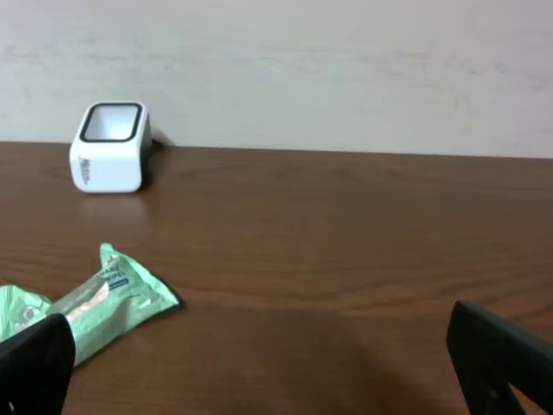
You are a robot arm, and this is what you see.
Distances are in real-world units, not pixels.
Between the spot at (500, 214) and the spot at (101, 347), the distance is 18 in.
The camera is separated from the spot at (300, 137) by 24 in.
The segment joining the spot at (368, 153) and the spot at (368, 234) has a length of 9 in.
The spot at (368, 234) appears at a camera distance of 16 in.
Comparing the spot at (500, 214) and the spot at (101, 347), the smaller distance from the camera belongs to the spot at (101, 347).
The camera sees the spot at (77, 247) at a depth of 15 in.
As the crow flies, the spot at (77, 247) to the spot at (300, 137) is 14 in.
As for the spot at (368, 153) and the spot at (197, 362), the farther away is the spot at (368, 153).
